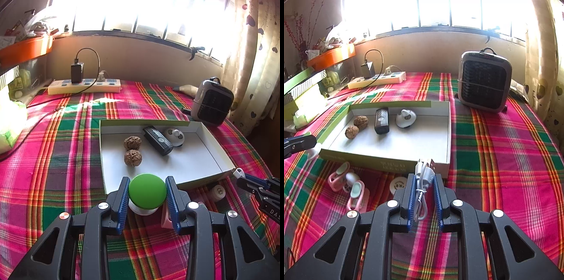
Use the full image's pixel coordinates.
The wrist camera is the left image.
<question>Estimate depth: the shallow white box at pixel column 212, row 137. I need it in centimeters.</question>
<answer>27.2 cm.</answer>
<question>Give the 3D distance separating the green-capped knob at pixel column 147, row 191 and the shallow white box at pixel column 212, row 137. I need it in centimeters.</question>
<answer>23.7 cm.</answer>
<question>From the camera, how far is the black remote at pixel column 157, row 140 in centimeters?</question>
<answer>24.1 cm.</answer>
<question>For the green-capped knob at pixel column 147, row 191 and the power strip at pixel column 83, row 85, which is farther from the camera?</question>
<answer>The power strip.</answer>
